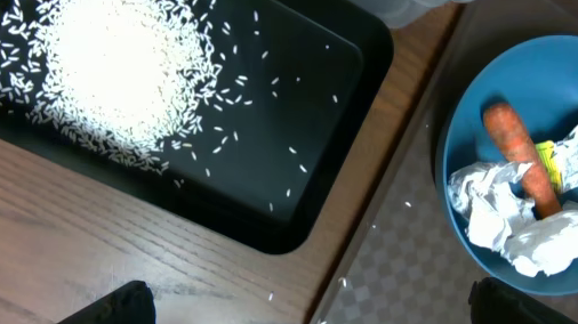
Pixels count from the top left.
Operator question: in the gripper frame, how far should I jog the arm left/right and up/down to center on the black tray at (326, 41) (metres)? 0.013 m right / 0.032 m up
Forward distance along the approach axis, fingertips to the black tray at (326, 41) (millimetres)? 243 mm
